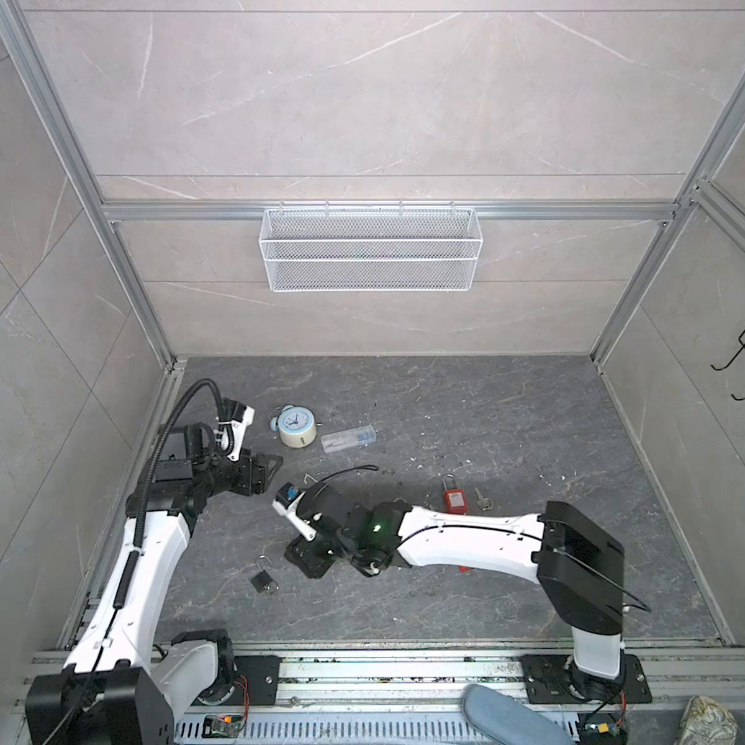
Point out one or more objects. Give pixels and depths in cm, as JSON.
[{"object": "small black padlock", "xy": [262, 580], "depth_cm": 85.9}, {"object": "aluminium rail front", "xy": [328, 673], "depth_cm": 107.9}, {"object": "white wire basket", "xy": [300, 259], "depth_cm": 101.2}]
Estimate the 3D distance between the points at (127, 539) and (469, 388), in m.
0.871
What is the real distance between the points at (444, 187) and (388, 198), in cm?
11.4
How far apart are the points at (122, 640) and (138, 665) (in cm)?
2.8
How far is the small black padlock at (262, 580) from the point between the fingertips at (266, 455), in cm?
24.7
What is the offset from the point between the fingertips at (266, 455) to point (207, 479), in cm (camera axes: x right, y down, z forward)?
-5.2, 1.5, -15.6
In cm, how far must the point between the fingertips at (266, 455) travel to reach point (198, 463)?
17.5
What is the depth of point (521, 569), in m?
0.484
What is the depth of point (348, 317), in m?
1.178
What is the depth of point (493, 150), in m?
0.861
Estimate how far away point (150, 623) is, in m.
0.456
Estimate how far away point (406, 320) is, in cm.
118.4
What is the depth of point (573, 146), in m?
0.862
